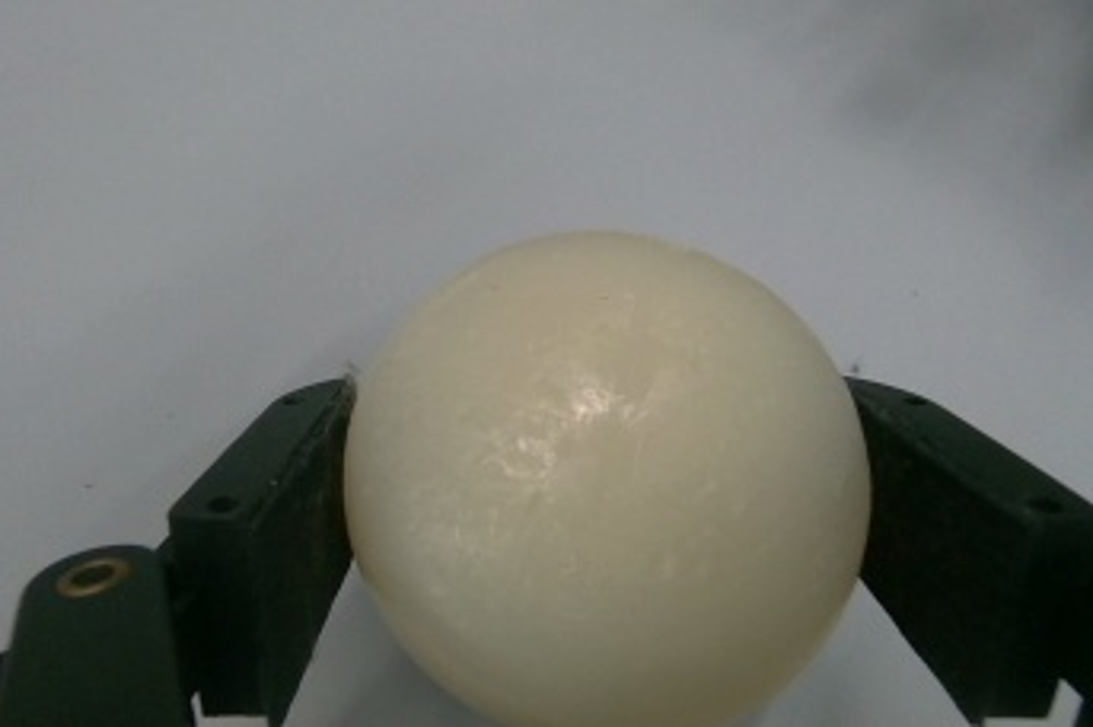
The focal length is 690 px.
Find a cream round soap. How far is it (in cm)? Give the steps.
Position in the image: (607, 454)
Edges: (423, 306), (792, 676)
Span in the image = √((792 - 423)² + (676 - 306)²) = 523 px
Physical span ≈ 6.0 cm
Depth = focal length × physical span / span in the image = 690 × 6.0 / 523 = 7.9 cm
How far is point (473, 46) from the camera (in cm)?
18.2
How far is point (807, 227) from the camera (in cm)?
15.9
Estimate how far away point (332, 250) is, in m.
0.151
